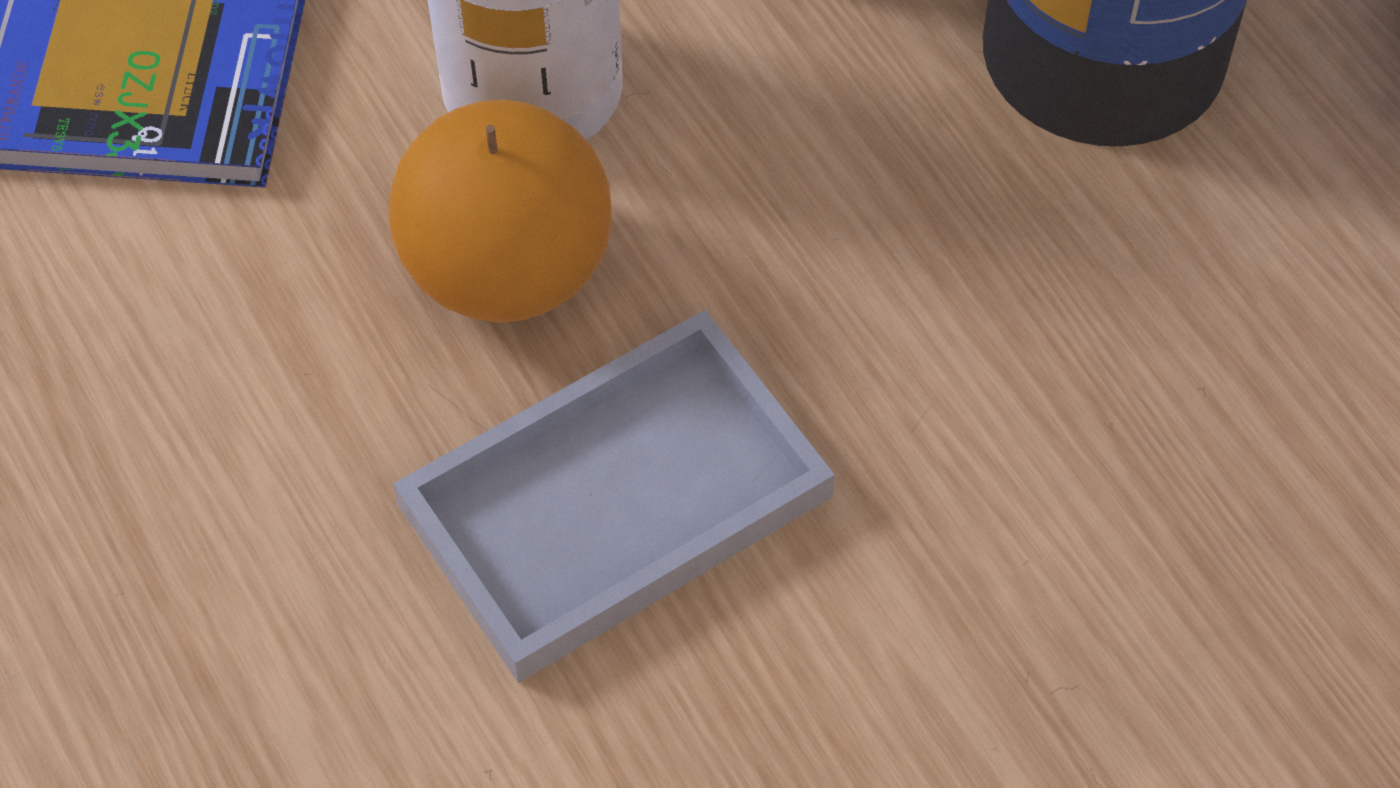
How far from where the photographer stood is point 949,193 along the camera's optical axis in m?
0.76

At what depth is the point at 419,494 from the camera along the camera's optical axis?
2.276 feet

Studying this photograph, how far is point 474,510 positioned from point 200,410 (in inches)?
3.42

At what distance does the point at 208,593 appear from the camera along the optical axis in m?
0.69

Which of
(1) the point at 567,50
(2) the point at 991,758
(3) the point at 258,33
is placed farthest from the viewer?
(3) the point at 258,33

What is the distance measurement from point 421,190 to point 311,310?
0.209 feet

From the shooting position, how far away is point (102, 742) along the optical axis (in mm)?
671

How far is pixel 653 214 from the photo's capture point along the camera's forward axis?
756 mm

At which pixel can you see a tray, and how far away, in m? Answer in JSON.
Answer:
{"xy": [613, 493], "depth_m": 0.705}

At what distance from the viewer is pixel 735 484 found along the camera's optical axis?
70.6cm

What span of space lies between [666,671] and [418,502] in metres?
0.08

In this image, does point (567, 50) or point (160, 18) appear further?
point (160, 18)

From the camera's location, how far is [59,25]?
0.78 meters

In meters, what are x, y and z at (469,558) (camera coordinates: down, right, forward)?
(0.045, -0.063, 0.695)

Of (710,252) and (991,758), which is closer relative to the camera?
(991,758)

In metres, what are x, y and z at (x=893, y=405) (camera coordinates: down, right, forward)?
(0.003, 0.055, 0.722)

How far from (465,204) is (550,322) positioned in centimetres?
5.8

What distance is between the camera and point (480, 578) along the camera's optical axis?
0.69 meters
